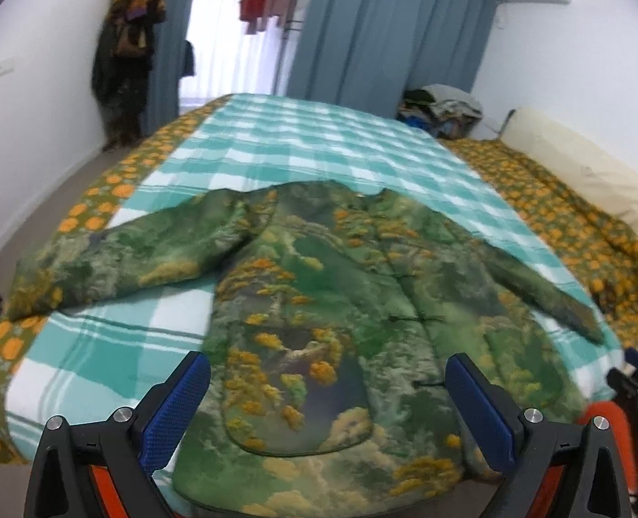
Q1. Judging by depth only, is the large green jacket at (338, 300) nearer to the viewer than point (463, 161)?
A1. yes

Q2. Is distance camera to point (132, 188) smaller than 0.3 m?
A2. no

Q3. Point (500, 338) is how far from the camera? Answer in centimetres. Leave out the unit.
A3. 31.7

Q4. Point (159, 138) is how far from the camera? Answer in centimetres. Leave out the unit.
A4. 70.8

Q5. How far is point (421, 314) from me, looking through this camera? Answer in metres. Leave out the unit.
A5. 0.339

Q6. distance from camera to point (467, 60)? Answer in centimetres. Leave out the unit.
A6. 197.8

